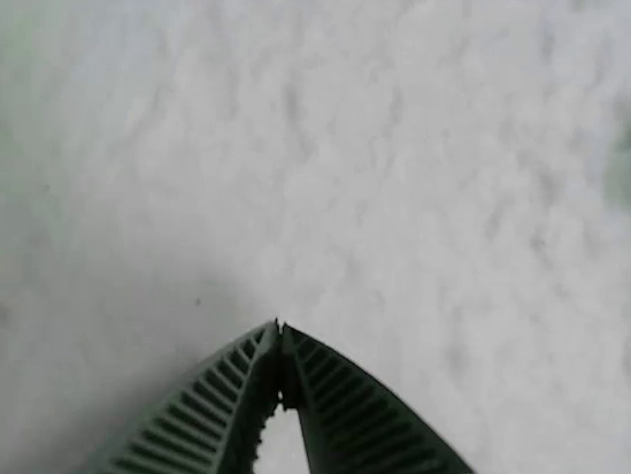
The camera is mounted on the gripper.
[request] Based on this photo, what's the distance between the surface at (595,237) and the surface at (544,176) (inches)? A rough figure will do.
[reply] Roughly 1 in
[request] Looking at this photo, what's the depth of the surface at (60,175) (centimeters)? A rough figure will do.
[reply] Roughly 17 cm
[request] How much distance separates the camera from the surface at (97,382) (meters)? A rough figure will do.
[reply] Roughly 0.16 m
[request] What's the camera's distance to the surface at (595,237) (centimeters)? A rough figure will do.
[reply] Roughly 17 cm
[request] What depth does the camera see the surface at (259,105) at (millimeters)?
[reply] Roughly 178 mm
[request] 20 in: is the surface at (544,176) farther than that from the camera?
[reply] No
